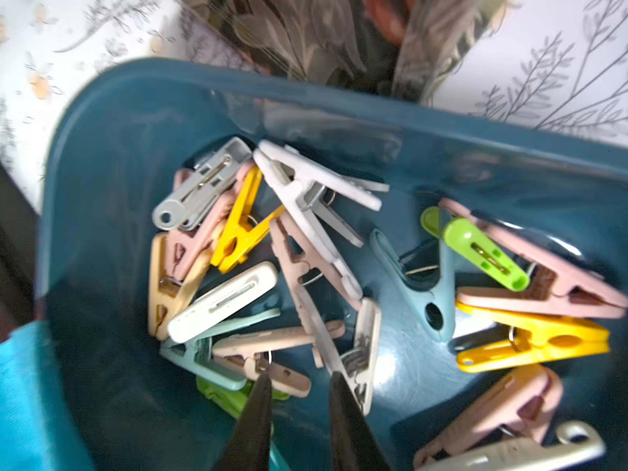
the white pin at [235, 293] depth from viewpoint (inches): 5.2
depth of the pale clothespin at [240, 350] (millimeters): 140
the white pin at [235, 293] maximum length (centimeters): 6.1
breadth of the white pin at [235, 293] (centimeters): 1.5
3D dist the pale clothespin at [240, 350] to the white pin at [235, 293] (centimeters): 3.0
